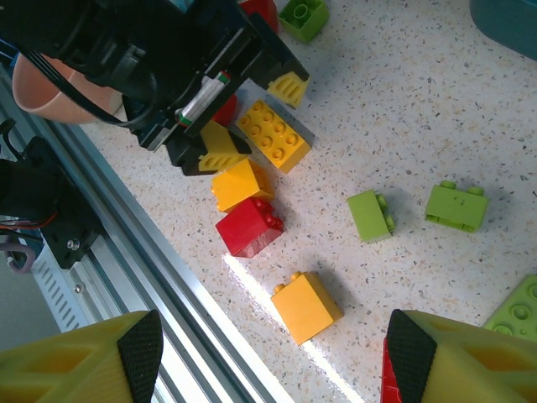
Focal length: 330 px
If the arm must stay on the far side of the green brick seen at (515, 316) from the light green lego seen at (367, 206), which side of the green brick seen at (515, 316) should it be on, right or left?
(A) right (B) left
A
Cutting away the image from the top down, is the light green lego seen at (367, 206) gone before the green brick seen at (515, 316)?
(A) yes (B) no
A
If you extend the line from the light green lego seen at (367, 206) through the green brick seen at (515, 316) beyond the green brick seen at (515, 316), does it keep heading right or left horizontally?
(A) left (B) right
B
